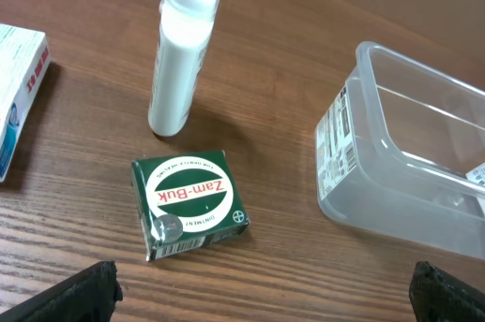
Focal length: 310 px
Prompt: Should the TCP slide left or right to align with the white bottle?
Response: left

Prompt: In camera terms, does the TCP go up or down to point at the white bottle?
Response: up

Prompt: Tell me whether the jaws would still fall short of the white bottle once pushed 3in along their axis. Answer yes or no.
Response: yes

Prompt: Distance the end effector must still advance to come level with the green Zam-Buk box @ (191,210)? [inches] Digits only.
Response: 3.4

